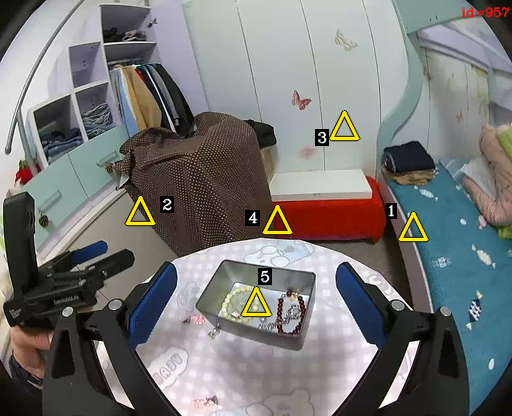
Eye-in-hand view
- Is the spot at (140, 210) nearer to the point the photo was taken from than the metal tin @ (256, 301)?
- No.
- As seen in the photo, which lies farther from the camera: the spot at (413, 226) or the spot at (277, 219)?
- The spot at (277, 219).
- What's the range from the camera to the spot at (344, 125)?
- Approx. 42.6 in.
